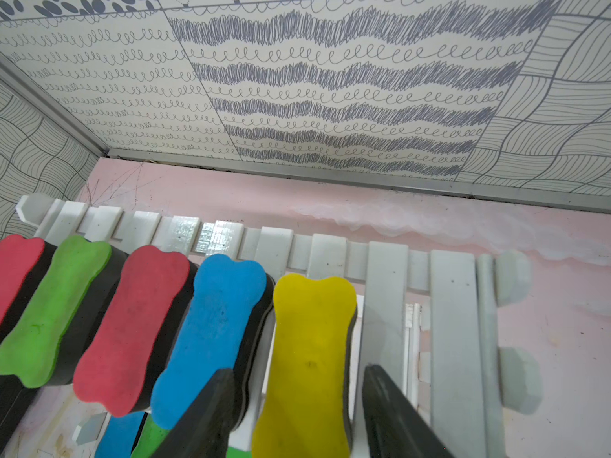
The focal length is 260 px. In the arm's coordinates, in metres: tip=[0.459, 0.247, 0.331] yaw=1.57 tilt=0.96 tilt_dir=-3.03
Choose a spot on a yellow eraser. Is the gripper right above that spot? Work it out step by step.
Yellow eraser: at (313, 325)
Going straight down, the gripper lands at: (300, 380)
Gap right in the image ≈ 0.005 m
Gap up in the image ≈ 0.019 m
Image right, in the arm's axes = (cos(yaw), sin(yaw)) = (cos(1.57), sin(1.57)) = (0.001, 1.000)
Image up, in the arm's axes = (-sin(yaw), cos(yaw)) = (-1.000, 0.001)
Move = gap right × image right + gap up × image up = 0.005 × (0.001, 1.000) + 0.019 × (-1.000, 0.001) = (-0.019, 0.005) m
Target = tip + move = (0.459, 0.247) + (-0.019, 0.005) = (0.440, 0.252) m
Distance to move = √((-0.019)² + 0.005²) = 0.01965 m
Lined up (within 0.02 m)? 0.01965 < 0.02, so yes
